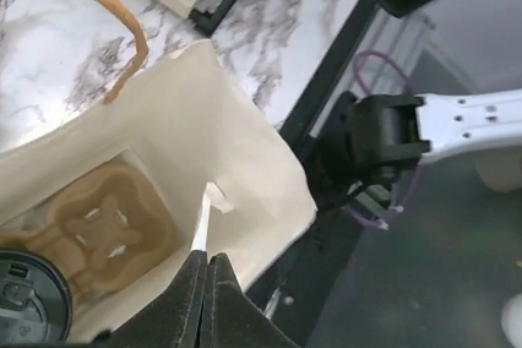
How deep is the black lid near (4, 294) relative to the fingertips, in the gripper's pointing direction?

Around 7.1 cm

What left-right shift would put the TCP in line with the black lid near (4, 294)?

Left: 13.9 cm

